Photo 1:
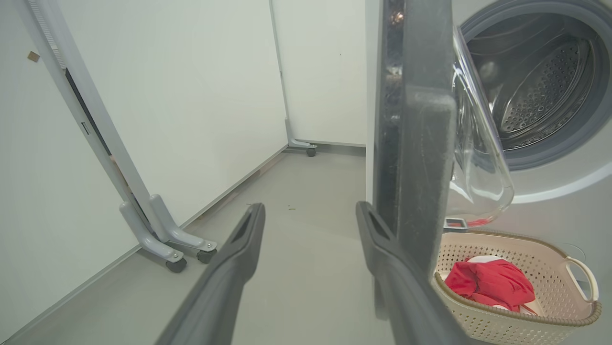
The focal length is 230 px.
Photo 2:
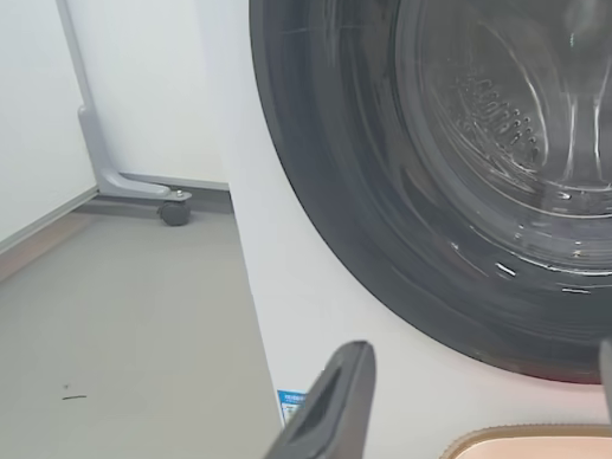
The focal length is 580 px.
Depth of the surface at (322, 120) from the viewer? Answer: 44.2 cm
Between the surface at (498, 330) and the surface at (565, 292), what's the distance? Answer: 6.3 cm
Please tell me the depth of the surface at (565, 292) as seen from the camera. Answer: 42.4 cm
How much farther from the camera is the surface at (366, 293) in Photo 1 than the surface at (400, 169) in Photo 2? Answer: 12.0 cm
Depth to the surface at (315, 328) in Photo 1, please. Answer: 49.8 cm
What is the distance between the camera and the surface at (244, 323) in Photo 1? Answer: 49.2 cm
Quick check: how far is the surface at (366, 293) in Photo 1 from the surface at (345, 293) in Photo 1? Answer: 5.3 cm
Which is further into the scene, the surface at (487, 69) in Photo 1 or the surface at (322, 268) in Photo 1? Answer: the surface at (322, 268) in Photo 1
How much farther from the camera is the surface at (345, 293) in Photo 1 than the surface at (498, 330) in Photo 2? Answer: 11.9 cm
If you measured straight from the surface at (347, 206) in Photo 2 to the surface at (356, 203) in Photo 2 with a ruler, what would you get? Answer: 0.8 cm
